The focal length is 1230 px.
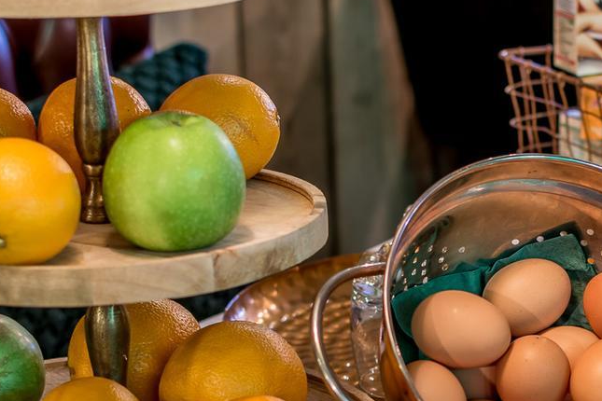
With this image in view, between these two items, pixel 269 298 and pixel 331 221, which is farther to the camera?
pixel 331 221

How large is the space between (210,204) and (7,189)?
0.40 ft

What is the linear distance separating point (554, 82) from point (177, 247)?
0.75 m

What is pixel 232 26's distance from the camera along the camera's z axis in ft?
9.30

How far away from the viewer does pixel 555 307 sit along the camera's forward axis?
93 cm

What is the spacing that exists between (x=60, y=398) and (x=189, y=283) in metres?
0.17

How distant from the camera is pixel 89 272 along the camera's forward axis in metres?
0.77

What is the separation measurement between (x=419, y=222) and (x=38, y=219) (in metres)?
0.27

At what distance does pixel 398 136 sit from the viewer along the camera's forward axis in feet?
10.5

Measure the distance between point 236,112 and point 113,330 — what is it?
19 centimetres

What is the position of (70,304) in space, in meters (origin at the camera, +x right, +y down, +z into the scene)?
(-0.14, 0.06, 0.77)

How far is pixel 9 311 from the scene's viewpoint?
74.5 inches

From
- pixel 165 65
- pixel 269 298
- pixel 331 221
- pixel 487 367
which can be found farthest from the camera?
pixel 331 221

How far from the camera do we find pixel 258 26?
9.43 ft

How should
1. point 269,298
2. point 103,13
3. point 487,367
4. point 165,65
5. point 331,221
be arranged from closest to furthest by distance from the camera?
1. point 103,13
2. point 487,367
3. point 269,298
4. point 165,65
5. point 331,221

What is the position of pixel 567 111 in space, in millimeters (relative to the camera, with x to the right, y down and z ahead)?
(308, -104, 1407)

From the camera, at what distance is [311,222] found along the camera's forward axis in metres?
0.85

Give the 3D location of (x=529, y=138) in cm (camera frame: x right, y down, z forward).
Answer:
(27, -7, 146)

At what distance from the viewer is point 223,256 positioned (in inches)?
30.7

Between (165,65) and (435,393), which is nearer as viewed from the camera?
(435,393)

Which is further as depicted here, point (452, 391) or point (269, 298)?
point (269, 298)

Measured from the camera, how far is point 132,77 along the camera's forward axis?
2.09 meters

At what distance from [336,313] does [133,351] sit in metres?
0.33
